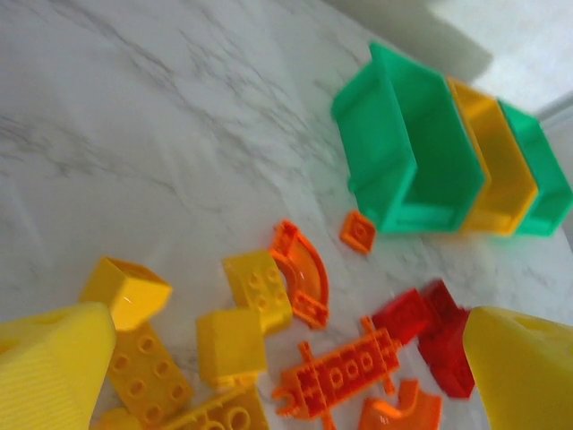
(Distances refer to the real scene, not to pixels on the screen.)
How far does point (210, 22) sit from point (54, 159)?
214mm

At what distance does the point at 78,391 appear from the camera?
8.0 centimetres

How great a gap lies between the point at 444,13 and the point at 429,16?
0.022 m

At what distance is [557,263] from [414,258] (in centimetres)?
36.2

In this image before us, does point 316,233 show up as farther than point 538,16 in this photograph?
No

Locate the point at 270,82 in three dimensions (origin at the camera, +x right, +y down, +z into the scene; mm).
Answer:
(-15, -135, 361)

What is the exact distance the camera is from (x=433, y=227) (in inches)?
14.14

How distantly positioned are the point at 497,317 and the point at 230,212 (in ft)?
0.706

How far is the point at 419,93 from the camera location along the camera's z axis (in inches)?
16.39

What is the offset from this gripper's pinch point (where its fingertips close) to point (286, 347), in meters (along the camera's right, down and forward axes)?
(0.000, 0.069, 0.162)

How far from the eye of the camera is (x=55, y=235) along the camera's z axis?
20.6cm

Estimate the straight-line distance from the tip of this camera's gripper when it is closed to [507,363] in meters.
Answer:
0.053

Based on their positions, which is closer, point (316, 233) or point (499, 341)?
point (499, 341)

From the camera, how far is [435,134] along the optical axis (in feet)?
1.329

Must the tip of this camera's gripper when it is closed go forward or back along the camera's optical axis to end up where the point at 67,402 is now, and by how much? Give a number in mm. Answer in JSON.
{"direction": "back", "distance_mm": 19}

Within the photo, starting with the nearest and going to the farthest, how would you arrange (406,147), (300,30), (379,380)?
(379,380)
(406,147)
(300,30)

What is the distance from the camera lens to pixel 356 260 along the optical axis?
32.8cm

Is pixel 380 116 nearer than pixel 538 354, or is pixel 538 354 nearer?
pixel 538 354

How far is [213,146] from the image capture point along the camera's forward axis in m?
0.292

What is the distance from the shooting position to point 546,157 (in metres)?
0.521

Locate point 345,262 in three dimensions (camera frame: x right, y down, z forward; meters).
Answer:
(0.055, 0.044, 0.320)

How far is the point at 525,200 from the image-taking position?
43.0 centimetres

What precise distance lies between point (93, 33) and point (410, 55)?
509 millimetres

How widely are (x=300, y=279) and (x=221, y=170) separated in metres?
0.109

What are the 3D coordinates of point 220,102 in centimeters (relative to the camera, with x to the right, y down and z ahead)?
(-5.8, -10.0, 31.5)

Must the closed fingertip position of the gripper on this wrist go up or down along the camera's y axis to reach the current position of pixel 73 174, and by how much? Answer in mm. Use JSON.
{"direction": "up", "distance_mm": 55}

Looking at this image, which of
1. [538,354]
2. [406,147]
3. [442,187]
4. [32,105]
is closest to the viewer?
[538,354]
